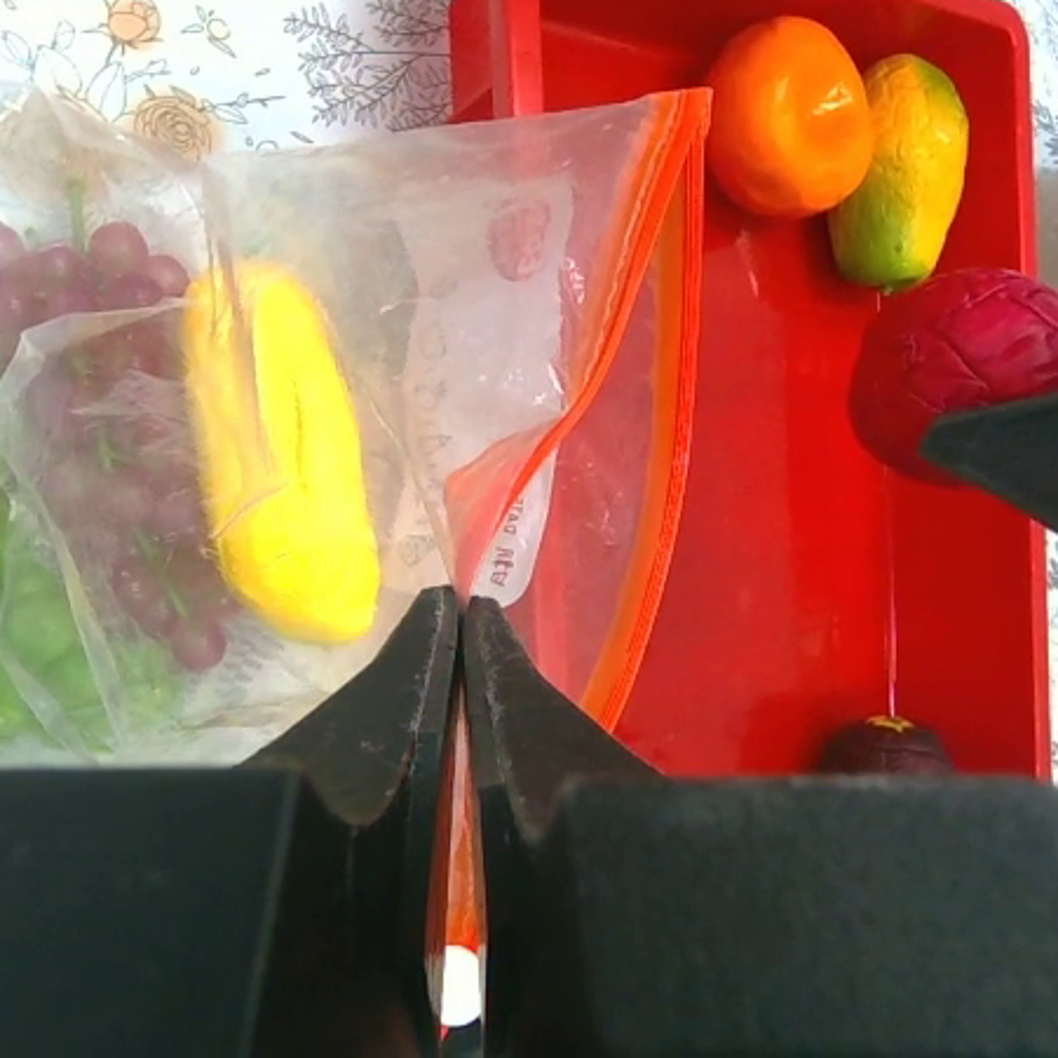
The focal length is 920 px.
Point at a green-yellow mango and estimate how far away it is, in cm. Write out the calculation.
Location: (901, 139)
Opposite edges: (873, 286), (933, 65)
Size in pixels = √((933 - 873)² + (286 - 65)²) = 229 px
True size ≈ 10.4 cm
Distance from the camera = focal length · true size / size in pixels = 920 · 10.4 / 229 = 41.8 cm
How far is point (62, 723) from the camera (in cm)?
27.8
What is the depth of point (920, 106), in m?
0.418
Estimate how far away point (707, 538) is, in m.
0.434
